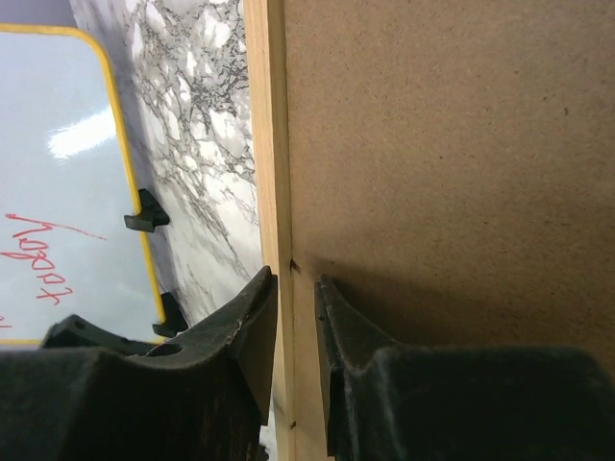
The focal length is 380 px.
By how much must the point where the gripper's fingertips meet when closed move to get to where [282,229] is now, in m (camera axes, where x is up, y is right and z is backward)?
(0.021, -0.006, -0.014)

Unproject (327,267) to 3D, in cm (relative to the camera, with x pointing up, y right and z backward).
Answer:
(-1.4, 0.7, -15.2)

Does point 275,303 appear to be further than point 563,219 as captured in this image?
Yes

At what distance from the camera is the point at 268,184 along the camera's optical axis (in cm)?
15.6

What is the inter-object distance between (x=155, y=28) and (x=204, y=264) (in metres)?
0.18

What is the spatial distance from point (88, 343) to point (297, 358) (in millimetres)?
150

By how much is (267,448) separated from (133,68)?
1.137 feet

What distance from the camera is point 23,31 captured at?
282 millimetres

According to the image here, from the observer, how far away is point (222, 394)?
0.07 metres

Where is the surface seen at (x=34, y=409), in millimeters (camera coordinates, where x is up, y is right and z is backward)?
(-14, -23, -31)

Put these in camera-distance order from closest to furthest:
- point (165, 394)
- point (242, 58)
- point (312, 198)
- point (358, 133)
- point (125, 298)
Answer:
point (165, 394) < point (358, 133) < point (312, 198) < point (242, 58) < point (125, 298)

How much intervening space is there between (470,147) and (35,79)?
1.158 ft

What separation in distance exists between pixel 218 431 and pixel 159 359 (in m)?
0.02

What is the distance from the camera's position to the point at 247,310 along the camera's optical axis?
0.339ft

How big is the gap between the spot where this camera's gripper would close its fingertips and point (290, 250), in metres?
0.02

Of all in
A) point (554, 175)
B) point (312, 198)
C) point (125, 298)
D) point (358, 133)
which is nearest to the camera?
point (554, 175)

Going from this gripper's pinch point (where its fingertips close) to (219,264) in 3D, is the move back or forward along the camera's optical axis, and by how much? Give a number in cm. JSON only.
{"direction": "forward", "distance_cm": 13.8}

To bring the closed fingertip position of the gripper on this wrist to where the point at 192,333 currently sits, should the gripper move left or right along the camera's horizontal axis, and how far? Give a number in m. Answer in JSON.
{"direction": "left", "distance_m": 0.021}

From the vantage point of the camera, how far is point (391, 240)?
0.383 ft

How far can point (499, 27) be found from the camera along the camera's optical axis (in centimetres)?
7.3

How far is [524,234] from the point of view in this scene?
3.20 inches

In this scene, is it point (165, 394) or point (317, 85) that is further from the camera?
point (317, 85)

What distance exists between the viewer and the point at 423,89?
9.2cm

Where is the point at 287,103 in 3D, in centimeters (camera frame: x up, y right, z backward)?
(4.9, -0.9, -14.1)

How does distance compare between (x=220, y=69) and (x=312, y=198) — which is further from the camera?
(x=220, y=69)

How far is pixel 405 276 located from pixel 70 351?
3.84 inches

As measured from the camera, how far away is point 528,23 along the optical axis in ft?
0.23
